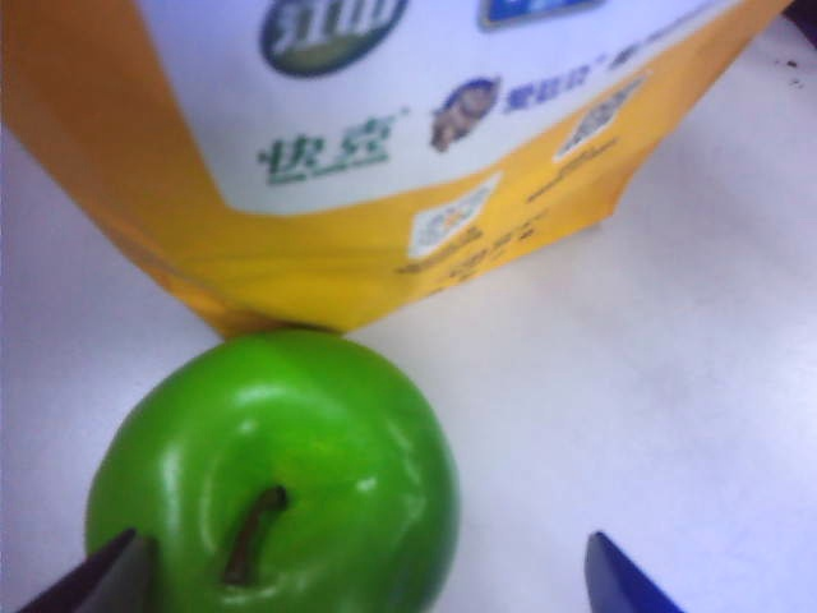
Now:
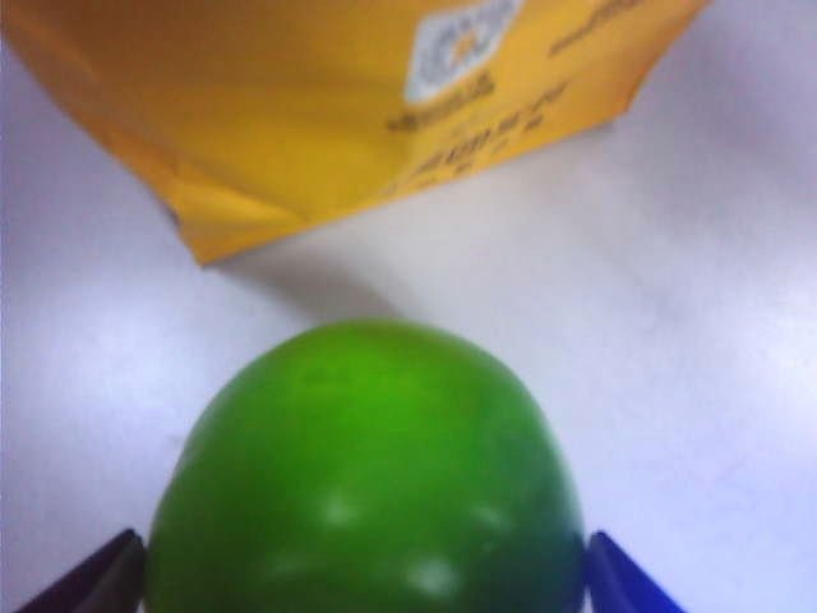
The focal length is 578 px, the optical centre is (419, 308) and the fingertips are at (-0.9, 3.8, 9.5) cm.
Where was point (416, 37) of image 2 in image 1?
[413, 224]
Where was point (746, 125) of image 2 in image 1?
[727, 215]
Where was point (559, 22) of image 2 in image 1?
[531, 184]
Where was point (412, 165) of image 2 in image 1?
[419, 290]
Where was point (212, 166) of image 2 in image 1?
[250, 299]
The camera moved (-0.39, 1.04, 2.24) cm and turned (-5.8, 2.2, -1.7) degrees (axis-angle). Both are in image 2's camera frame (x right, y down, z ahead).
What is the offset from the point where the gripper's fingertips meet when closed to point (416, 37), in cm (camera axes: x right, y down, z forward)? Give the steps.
Same point in image 1: (413, 224)
Lens distortion: small
Without the rotation = (413, 224) rotated by (5.8, -2.2, 1.7) degrees = (394, 163)
Shift in y = 163 - 37 = 126 px
Pixels from centre = 163 - 308 = -145 px
Depth = (focal length · move down - pixels from centre · move ahead) / shift = (578 · 1.04 - (-145) · 2.24) / 126 = (601.12 - (-324.8)) / 126 = 925.92 / 126 = 7.3 cm
Right of the camera = (x - centre x) · depth / focal length = (416 - 419) · 7.3 / 578 = 0.0 cm
Down from the camera = (y - centre y) · depth / focal length = (37 - 308) · 7.3 / 578 = -3.4 cm
From the fingertips = (right, down, depth) - fingertips = (0.0, -3.4, 7.3) - (-0.9, 3.8, 9.5) = (0.9, -7.2, -2.2) cm
Is that point where the fingertips would close? no
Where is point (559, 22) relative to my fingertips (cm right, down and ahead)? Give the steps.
Same point in image 1: (531, 184)
Lens distortion: small
Without the rotation = (531, 184) rotated by (5.8, -2.2, 1.7) degrees = (515, 125)
Shift in y = 125 - 22 = 103 px
Pixels from centre = 125 - 308 = -183 px
Depth = (focal length · move down - pixels from centre · move ahead) / shift = (578 · 1.04 - (-183) · 2.24) / 103 = (601.12 - (-409.92)) / 103 = 1011.04 / 103 = 9.8 cm
Right of the camera = (x - centre x) · depth / focal length = (559 - 419) · 9.8 / 578 = 2.4 cm
Down from the camera = (y - centre y) · depth / focal length = (22 - 308) · 9.8 / 578 = -4.8 cm
From the fingertips = (right, down, depth) - fingertips = (2.4, -4.8, 9.8) - (-0.9, 3.8, 9.5) = (3.3, -8.6, 0.3) cm
Is that point where the fingertips would close? no
